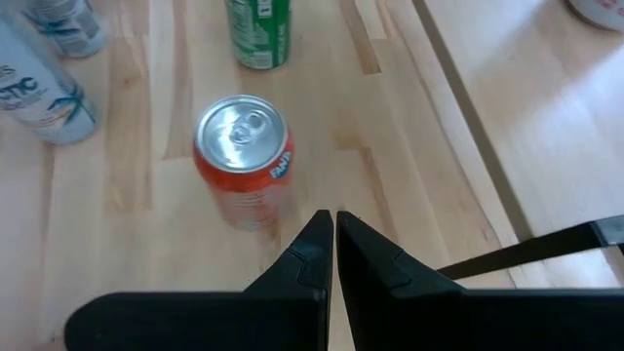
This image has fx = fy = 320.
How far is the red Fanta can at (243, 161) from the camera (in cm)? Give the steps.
True size ≈ 5.9 cm
Opposite edges: (193, 154), (289, 169)
Size in the image = √((289 - 193)² + (169 - 154)²) = 97 px
Distance = focal length × true size / size in the image = 320 × 5.9 / 97 = 19.5 cm
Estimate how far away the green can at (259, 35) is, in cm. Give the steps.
True size ≈ 6.0 cm
Opposite edges: (230, 35), (290, 35)
Size in the image = 290 - 230 = 60 px
Distance = focal length × true size / size in the image = 320 × 6.0 / 60 = 32.0 cm
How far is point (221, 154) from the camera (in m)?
0.186
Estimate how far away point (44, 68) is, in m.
0.238
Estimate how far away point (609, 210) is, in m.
0.169
